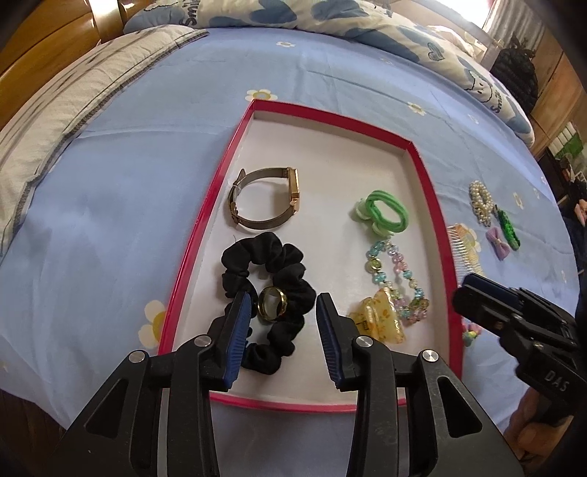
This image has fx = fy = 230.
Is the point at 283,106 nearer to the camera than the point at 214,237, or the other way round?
the point at 214,237
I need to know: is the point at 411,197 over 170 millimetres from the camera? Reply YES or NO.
YES
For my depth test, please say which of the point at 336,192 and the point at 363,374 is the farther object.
the point at 336,192
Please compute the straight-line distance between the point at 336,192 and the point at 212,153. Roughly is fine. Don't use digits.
one hundred thirty-one millimetres
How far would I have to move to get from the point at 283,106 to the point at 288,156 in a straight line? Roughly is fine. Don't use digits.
seventy-four millimetres
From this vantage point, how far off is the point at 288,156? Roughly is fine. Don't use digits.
two hundred twenty-four millimetres
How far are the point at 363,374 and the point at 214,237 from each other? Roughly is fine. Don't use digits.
one hundred forty millimetres
